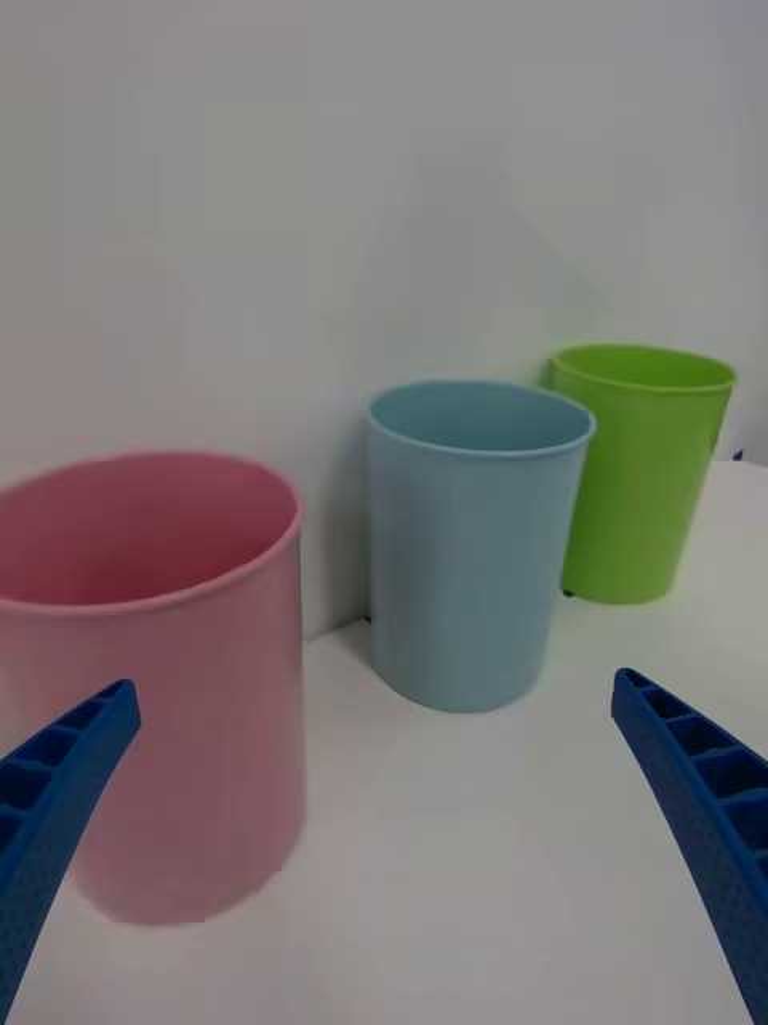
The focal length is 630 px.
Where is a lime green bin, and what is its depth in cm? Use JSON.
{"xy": [642, 463], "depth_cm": 55.5}
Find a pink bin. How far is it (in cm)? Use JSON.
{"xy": [151, 673], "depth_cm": 26.3}
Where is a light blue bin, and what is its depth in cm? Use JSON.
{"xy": [471, 545], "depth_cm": 42.0}
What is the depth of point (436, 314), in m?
0.522
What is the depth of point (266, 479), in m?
0.362
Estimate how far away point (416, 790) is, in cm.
43.0
